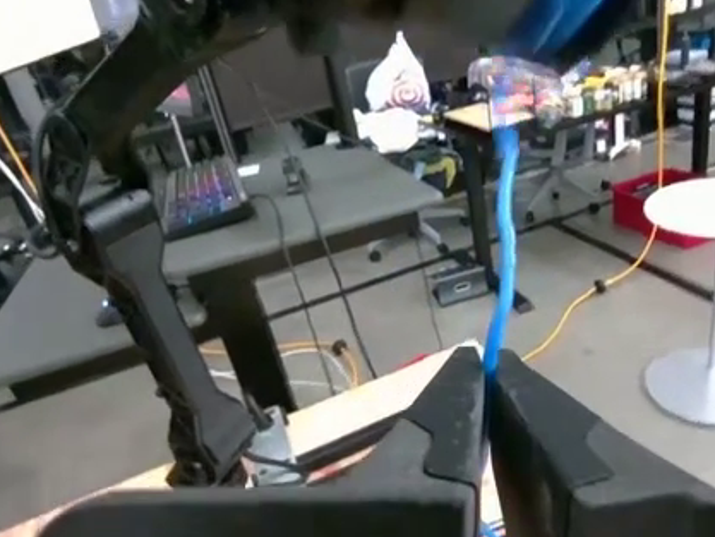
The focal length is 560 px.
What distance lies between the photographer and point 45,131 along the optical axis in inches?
18.45

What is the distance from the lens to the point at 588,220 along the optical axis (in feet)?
9.754

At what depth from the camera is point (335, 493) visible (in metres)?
0.036

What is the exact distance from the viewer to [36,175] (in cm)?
47.6

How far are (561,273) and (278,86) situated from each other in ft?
5.247

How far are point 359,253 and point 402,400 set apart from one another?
8.070 feet

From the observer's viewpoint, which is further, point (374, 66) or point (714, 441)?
point (374, 66)

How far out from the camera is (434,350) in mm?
2242

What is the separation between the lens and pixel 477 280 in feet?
8.426

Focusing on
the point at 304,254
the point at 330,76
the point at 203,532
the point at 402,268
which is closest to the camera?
the point at 203,532

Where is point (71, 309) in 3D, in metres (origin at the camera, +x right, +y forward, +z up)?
(-0.473, 0.996, -0.069)

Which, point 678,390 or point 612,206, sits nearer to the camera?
point 678,390

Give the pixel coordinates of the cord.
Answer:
[501,223]

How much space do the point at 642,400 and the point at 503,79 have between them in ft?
4.548

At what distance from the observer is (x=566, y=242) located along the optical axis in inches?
110.07

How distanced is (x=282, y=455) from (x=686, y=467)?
1.298 metres

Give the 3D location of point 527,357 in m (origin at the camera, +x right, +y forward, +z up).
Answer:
(0.653, 2.049, -0.341)

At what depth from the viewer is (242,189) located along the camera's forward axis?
42.28 inches
